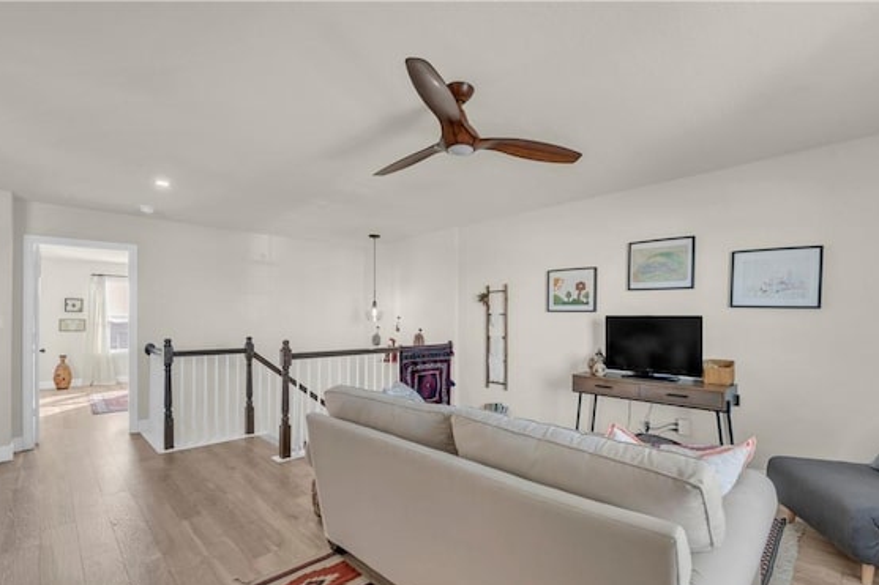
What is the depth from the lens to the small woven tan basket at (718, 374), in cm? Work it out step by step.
Edge pixels: (702, 372), (735, 372)
Physical size parallel to the image plane: about 25.0 cm
Size in pixels = 735 - 702 = 33 px
Focal length: about 420 px
Depth = focal length * physical size / size in pixels = 420 * 25.0 / 33 = 318.2 cm
